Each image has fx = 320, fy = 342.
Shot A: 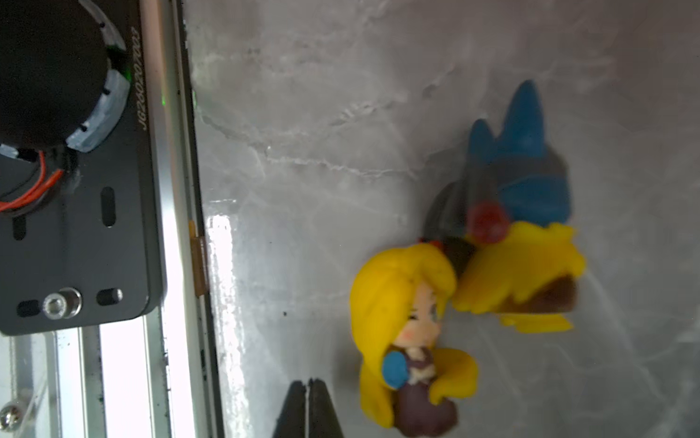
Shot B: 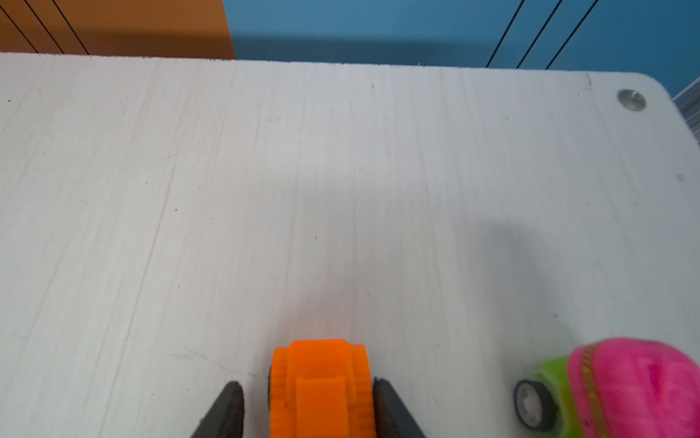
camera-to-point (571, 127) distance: 16.5 cm
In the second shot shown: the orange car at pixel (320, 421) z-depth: 7.2 cm
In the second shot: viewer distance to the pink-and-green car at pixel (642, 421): 8.0 cm
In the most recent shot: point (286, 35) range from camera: 37.3 cm
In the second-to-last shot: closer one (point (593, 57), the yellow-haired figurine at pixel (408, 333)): the yellow-haired figurine at pixel (408, 333)
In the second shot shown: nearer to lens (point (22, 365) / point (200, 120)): point (22, 365)
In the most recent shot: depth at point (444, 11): 36.0 cm
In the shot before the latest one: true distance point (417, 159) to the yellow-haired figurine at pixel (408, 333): 6.9 cm
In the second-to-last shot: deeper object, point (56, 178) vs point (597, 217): point (597, 217)
